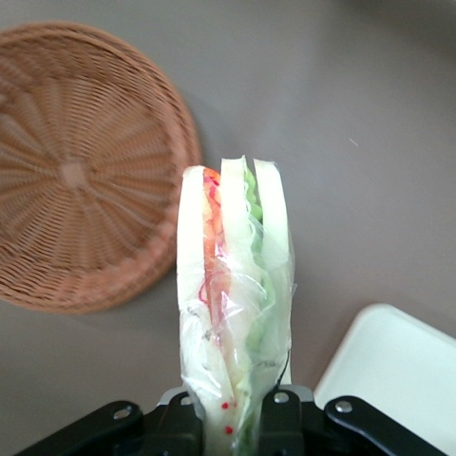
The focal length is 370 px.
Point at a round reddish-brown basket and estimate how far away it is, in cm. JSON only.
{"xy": [78, 140], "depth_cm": 41.2}
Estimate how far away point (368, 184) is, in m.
0.427
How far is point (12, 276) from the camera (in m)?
0.396
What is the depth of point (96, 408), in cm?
44.4
